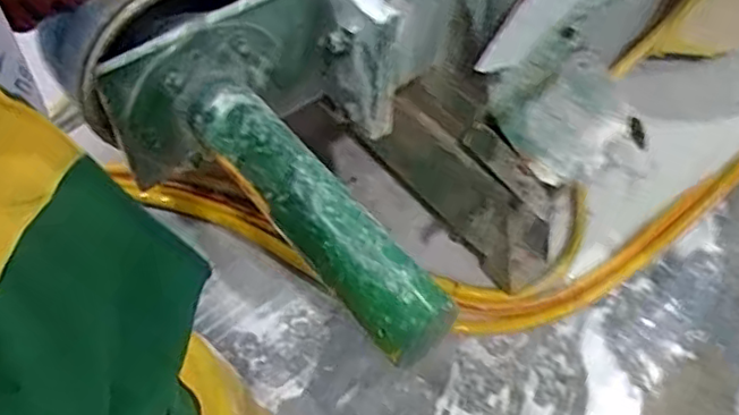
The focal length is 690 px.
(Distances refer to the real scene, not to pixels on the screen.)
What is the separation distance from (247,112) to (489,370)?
76.9 centimetres

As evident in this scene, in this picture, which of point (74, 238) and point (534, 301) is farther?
point (534, 301)

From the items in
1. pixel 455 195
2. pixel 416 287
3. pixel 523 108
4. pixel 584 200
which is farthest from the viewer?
pixel 584 200

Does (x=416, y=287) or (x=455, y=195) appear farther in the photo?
(x=455, y=195)

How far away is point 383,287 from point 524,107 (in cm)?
60.1

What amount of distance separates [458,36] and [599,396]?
724 millimetres

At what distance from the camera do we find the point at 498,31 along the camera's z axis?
44.02 inches

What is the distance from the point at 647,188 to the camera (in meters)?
1.547

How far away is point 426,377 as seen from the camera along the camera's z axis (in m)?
1.305

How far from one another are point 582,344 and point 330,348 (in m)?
0.494

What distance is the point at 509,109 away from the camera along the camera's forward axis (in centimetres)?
117.5

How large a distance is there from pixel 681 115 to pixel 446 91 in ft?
2.526

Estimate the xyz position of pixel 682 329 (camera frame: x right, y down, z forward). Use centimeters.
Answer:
(62.4, 24.3, 137.5)

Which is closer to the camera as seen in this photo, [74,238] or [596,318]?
[74,238]

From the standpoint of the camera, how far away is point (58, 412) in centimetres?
24.0

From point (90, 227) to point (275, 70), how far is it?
26.80 inches

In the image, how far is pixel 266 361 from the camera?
131.6cm

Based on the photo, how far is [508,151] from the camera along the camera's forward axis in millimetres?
1160

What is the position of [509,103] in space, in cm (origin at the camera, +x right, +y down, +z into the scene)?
(23.8, -17.6, 117.3)

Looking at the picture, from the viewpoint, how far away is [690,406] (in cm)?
129.2

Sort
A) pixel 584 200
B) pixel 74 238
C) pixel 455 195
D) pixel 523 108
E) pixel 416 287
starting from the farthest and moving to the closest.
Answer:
pixel 584 200 > pixel 455 195 > pixel 523 108 > pixel 416 287 > pixel 74 238

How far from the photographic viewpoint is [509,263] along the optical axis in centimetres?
131.7

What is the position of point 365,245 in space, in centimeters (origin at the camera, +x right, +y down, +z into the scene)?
(-0.4, 3.9, 70.8)
